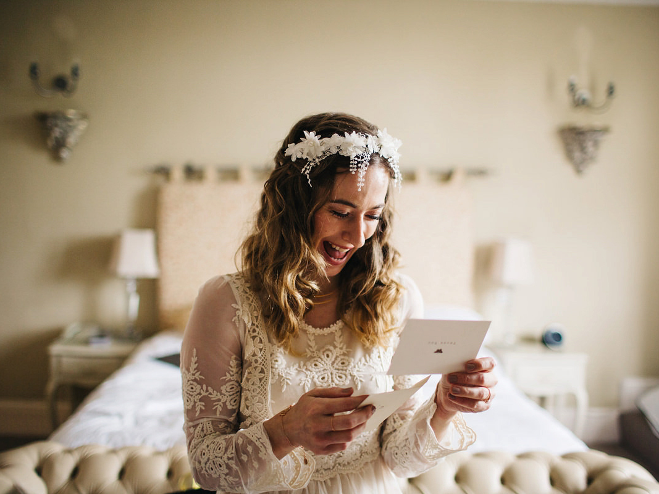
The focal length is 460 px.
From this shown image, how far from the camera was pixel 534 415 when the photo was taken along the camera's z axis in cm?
198

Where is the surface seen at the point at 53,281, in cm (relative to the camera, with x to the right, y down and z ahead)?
(-181, 23, 300)

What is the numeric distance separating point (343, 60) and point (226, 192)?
1155 millimetres

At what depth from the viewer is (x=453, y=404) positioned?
956 mm

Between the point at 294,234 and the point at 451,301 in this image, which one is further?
the point at 451,301

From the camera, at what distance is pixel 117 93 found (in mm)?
2954

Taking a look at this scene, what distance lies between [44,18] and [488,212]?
10.3 feet

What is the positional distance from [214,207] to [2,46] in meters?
1.66

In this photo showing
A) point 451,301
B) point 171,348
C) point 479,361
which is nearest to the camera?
point 479,361

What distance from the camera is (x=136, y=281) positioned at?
3065 mm

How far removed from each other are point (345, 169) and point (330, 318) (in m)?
0.36

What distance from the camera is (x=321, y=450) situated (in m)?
0.81

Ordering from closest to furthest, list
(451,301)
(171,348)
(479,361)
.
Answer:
(479,361)
(171,348)
(451,301)

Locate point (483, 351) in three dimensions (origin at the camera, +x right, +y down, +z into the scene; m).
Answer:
(0.88, 0.60, 2.62)

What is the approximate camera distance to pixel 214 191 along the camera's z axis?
9.72ft

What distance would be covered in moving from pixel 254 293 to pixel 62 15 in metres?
2.87

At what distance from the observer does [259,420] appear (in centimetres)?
96

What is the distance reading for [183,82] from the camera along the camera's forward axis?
2.98 metres

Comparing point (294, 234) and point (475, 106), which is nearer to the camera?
point (294, 234)

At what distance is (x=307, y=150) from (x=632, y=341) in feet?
10.6

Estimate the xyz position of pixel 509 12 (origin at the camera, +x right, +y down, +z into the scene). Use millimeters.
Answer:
(1191, -1548, 3019)

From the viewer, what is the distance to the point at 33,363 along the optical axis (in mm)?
3058
